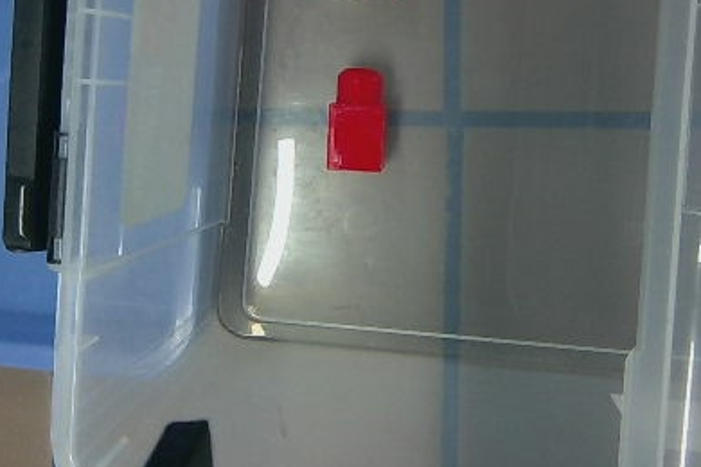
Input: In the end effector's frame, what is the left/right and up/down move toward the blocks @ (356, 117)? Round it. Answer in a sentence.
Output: Aligning the claw with the blocks @ (356, 117) in gripper coordinates takes 4 cm to the left and 3 cm up.
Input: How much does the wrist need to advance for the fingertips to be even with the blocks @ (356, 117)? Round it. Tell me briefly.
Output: About 30 cm.
